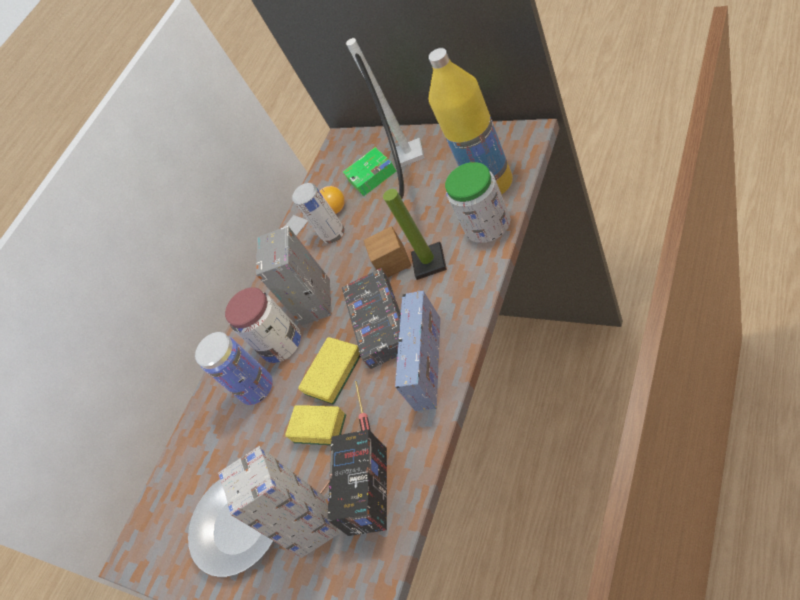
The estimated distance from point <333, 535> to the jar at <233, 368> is 0.3m.
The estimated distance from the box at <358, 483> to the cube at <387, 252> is 0.4m.
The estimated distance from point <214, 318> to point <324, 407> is 0.6m.
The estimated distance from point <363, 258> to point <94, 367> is 0.6m.
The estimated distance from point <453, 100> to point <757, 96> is 1.6m.
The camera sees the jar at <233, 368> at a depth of 1.2m.
